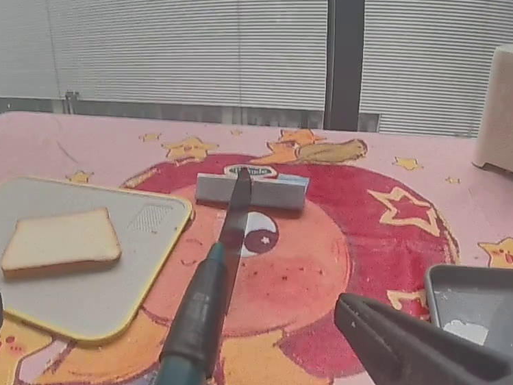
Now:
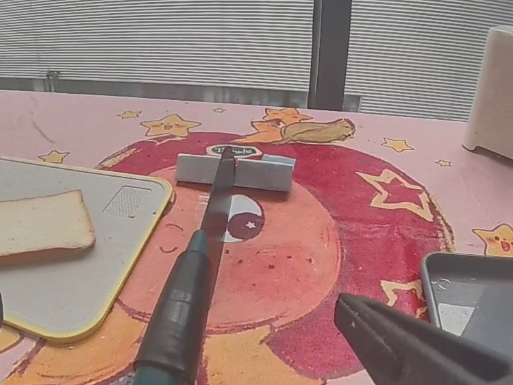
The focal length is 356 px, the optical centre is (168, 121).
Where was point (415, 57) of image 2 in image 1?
[428, 73]
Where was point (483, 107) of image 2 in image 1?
[490, 125]
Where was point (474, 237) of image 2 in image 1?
[479, 250]
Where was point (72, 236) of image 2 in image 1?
[99, 250]
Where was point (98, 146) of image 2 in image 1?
[122, 166]
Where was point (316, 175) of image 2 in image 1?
[329, 193]
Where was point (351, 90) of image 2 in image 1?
[366, 109]
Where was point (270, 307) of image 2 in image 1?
[282, 314]
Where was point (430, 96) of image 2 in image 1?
[444, 111]
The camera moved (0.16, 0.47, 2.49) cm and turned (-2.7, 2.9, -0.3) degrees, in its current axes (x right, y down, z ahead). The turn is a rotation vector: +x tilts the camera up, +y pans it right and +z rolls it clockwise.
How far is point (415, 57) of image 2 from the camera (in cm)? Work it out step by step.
Match in image 1: (428, 73)
Lens distortion: too large to triangulate
Depth ≈ 76.1 cm
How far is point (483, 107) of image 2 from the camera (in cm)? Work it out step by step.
Match in image 1: (490, 125)
Lens distortion: too large to triangulate
Depth ≈ 35.3 cm
